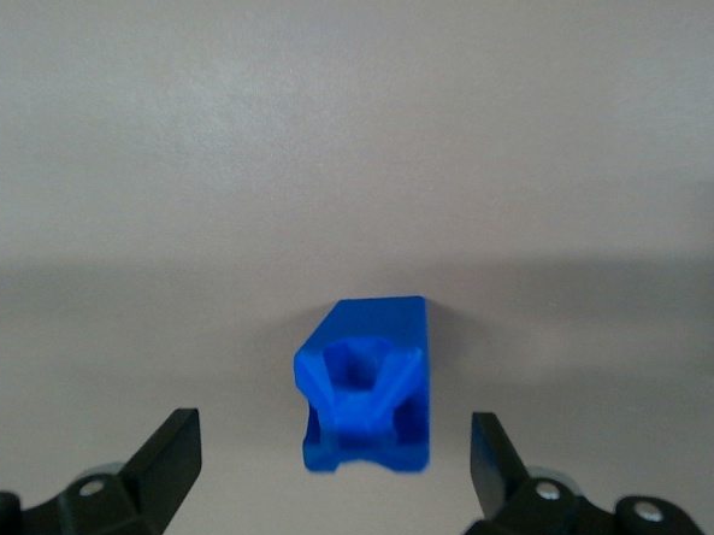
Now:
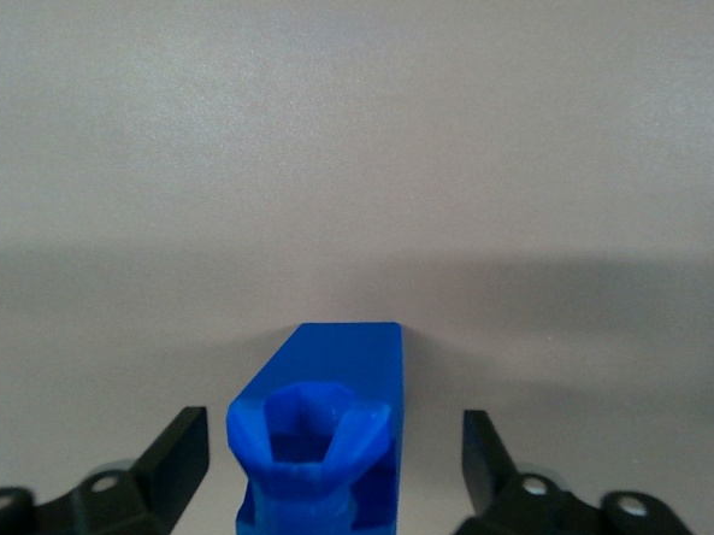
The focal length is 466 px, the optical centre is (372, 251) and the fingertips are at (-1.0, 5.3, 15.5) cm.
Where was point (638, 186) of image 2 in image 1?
[624, 171]
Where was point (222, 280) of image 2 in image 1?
[270, 265]
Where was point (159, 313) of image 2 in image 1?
[216, 297]
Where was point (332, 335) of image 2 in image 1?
[367, 307]
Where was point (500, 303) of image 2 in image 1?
[510, 278]
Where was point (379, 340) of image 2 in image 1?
[408, 309]
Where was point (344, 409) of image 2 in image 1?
[385, 354]
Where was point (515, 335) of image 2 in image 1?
[525, 306]
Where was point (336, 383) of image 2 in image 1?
[378, 337]
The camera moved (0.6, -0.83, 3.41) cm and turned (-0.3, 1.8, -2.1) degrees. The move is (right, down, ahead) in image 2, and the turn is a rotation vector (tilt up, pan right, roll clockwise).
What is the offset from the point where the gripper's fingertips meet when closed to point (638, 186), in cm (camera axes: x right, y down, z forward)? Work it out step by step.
In image 1: (624, 171)
Lens distortion: small
Corrected for the turn = (624, 171) rotated by (0.3, -1.8, 2.1) degrees = (608, 179)
Disparity in x = 608 - 638 = -30 px
Pixels from centre = 608 - 372 = 236 px
Depth = (focal length * move right - pixels from centre * move ahead) / disparity = (466 * 0.6 - 236 * 3.41) / (-30) = (279.6 - 804.76) / (-30) = -525.16 / (-30) = 17.5 cm
Right of the camera = (x - centre x) * depth / focal length = (638 - 372) * 17.5 / 466 = 10.0 cm
Down from the camera = (y - centre y) * depth / focal length = (186 - 251) * 17.5 / 466 = -2.4 cm
From the fingertips = (right, down, depth) - fingertips = (10.0, -2.4, 17.5) - (-1.0, 5.3, 15.5) = (11.0, -7.7, 2.0) cm
Between the fingers? no
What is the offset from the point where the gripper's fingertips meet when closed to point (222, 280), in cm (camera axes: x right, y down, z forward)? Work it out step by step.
In image 1: (270, 265)
Lens distortion: small
Corrected for the turn = (270, 265) rotated by (0.3, -1.8, 2.1) degrees = (254, 259)
Disparity in x = 254 - 222 = 32 px
Pixels from centre = 254 - 372 = -118 px
Depth = (focal length * move right - pixels from centre * move ahead) / disparity = (466 * 0.6 - (-118) * 3.41) / 32 = (279.6 - (-402.38)) / 32 = 681.98 / 32 = 21.3 cm
Right of the camera = (x - centre x) * depth / focal length = (222 - 372) * 21.3 / 466 = -6.9 cm
Down from the camera = (y - centre y) * depth / focal length = (280 - 251) * 21.3 / 466 = 1.3 cm
From the fingertips = (right, down, depth) - fingertips = (-6.9, 1.3, 21.3) - (-1.0, 5.3, 15.5) = (-5.9, -4.0, 5.8) cm
Between the fingers? no
